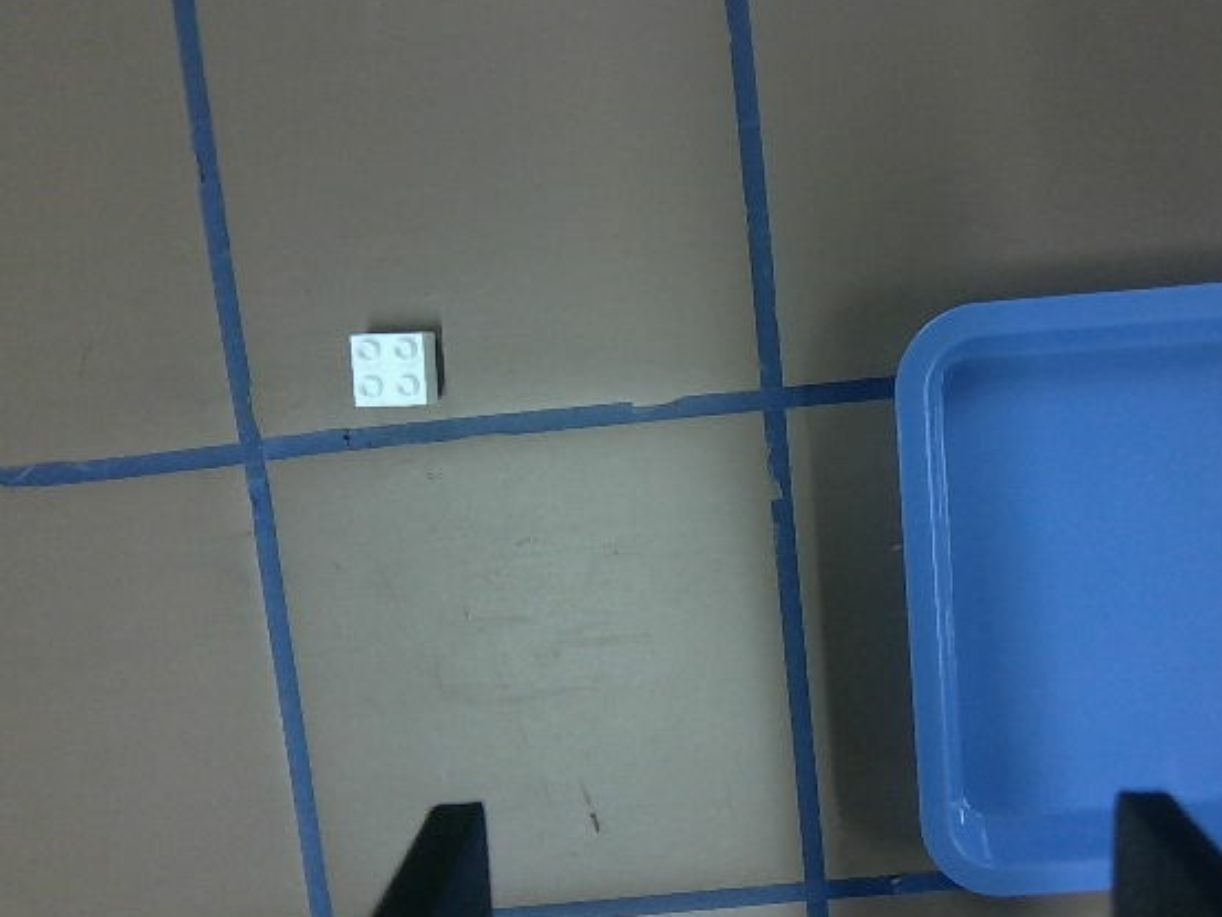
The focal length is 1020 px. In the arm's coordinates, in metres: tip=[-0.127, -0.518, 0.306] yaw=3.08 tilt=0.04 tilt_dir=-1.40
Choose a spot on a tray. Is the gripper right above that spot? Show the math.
Tray: at (1174, 582)
Where the gripper would land: (751, 523)
Gap right in the picture: about 0.193 m
Gap up in the picture: about -0.029 m
Picture right, in the arm's axes = (cos(yaw), sin(yaw)) = (cos(3.08), sin(3.08)) = (-0.998, 0.062)
Picture up, in the arm's axes = (-sin(yaw), cos(yaw)) = (-0.062, -0.998)
Move = gap right * picture right + gap up * picture up = 0.193 * (-0.998, 0.062) + (-0.029) * (-0.062, -0.998) = (-0.191, 0.041) m
Goal = tip + move = (-0.127, -0.518) + (-0.191, 0.041) = (-0.318, -0.477) m
Distance to move = sqrt((-0.191)^2 + 0.041^2) = 0.195 m
Lined up (within 0.02 m)? 0.195 >= 0.02, so no
